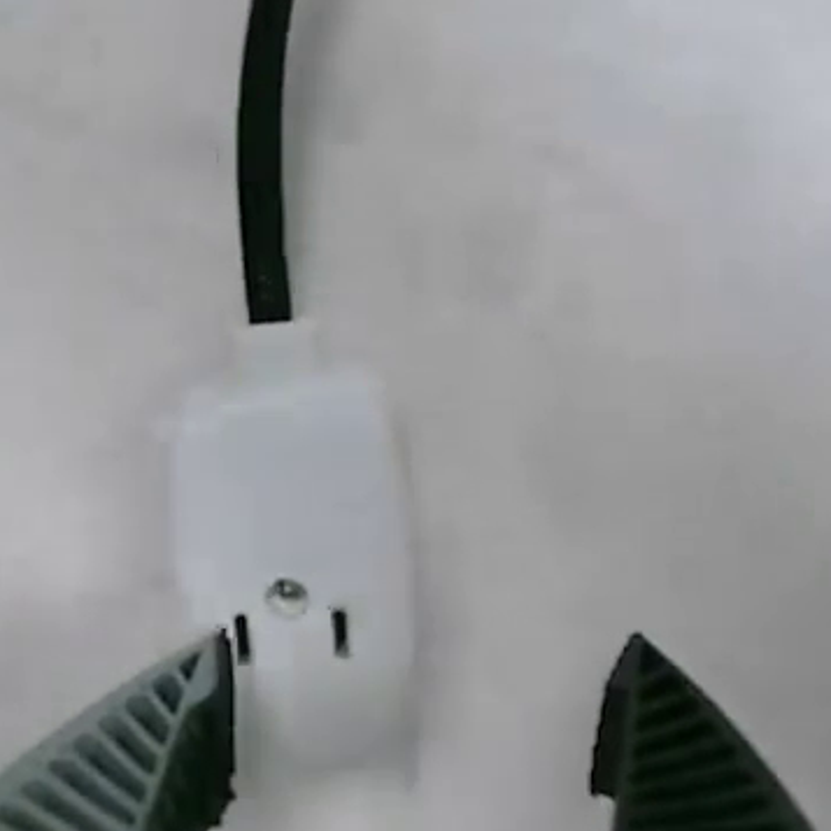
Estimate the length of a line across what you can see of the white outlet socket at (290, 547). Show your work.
True span ~ 3.2 cm
Opposite edges: (176, 561), (411, 533)
Apparent span = sqrt((411 - 176)**2 + (561 - 533)**2) = 237 px
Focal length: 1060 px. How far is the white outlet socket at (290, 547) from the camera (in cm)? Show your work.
Depth = focal length * true span / apparent span = 1060 * 3.2 / 237 = 14.3 cm
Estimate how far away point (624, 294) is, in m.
0.128
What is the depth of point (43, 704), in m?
0.153
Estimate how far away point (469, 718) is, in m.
0.151
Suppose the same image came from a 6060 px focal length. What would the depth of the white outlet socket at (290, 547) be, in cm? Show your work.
Depth = focal length * true span / apparent span = 6060 * 3.2 / 237 = 81.8 cm
